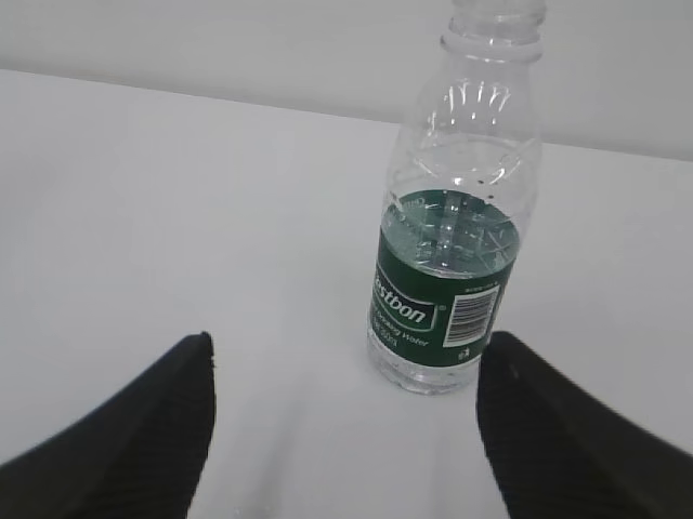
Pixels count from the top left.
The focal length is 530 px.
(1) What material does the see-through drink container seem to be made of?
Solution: It seems to be made of clear plastic.
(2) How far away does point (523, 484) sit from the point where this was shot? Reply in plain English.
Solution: Roughly 0.093 meters from the viewpoint.
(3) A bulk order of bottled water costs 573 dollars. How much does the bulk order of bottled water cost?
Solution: The bulk order costs 573 dollars.
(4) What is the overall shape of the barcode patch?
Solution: Roughly rectangular
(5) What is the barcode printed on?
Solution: The bottle's green label
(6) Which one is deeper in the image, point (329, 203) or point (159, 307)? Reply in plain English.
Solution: That's point (329, 203).
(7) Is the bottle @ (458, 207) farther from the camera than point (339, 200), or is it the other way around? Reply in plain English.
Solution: Point (339, 200) is the farther one.
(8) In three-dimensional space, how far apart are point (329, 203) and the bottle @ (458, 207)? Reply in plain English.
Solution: About 0.198 meters, straight-line.
